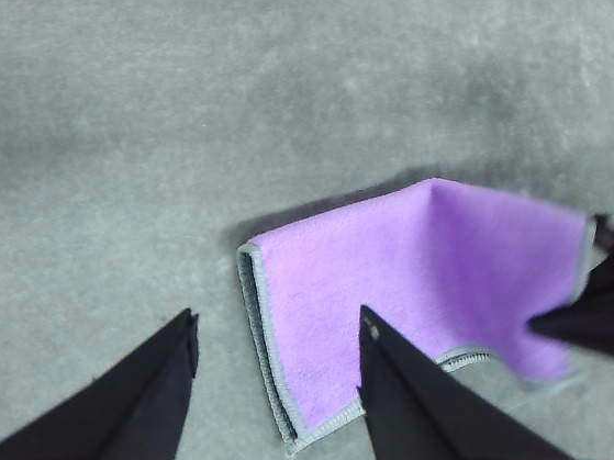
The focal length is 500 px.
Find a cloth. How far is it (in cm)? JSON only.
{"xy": [456, 262], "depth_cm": 31.7}
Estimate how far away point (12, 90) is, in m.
0.24
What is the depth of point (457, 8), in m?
0.38
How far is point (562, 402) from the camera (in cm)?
39.3
